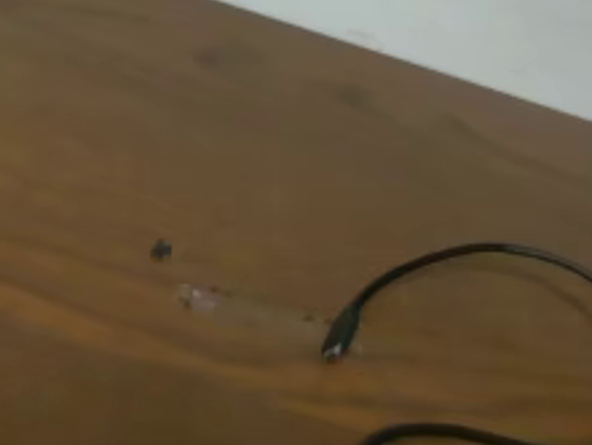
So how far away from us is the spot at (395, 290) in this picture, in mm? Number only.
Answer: 414
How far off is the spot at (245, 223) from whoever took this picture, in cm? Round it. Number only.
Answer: 41
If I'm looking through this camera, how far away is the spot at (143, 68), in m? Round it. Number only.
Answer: 0.50
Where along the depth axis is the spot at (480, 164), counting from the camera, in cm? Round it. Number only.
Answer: 54
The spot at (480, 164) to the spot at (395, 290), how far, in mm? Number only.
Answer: 161
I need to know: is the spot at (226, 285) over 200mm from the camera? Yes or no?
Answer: yes
